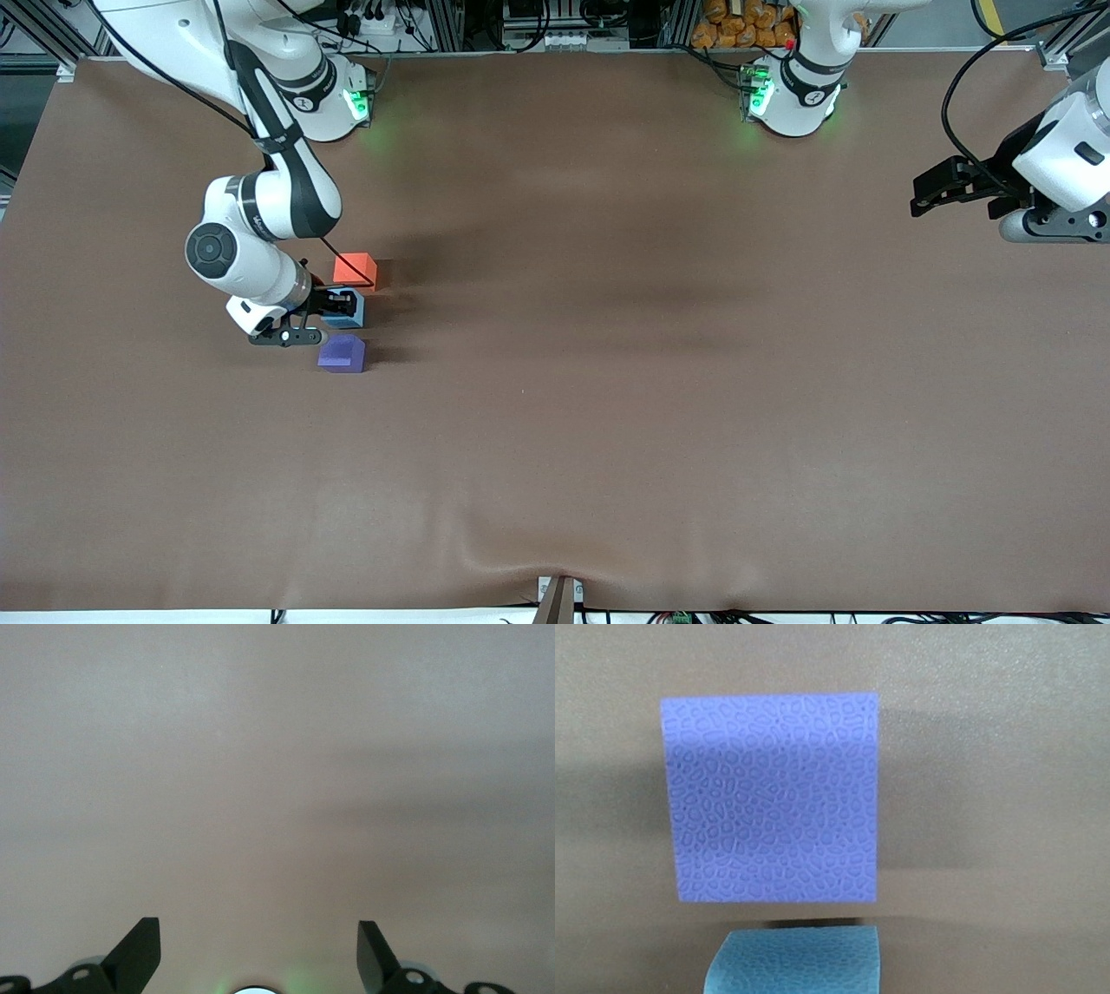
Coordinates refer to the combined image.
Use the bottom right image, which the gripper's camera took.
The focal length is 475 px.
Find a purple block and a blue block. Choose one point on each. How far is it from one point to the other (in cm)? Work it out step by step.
Purple block: pixel (775, 799), depth ≈ 13.1 cm
Blue block: pixel (788, 987), depth ≈ 14.1 cm
Gap in the image plane ≈ 5.5 cm
Depth gap = 14.1 - 13.1 = 1.0 cm
Straight-line distance = √(gap in the image plane² + depth gap²) = √(5.5² + 1.0²) = 5.6 cm
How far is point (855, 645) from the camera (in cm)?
17.6
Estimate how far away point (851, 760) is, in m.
0.129
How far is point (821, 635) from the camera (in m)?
0.176
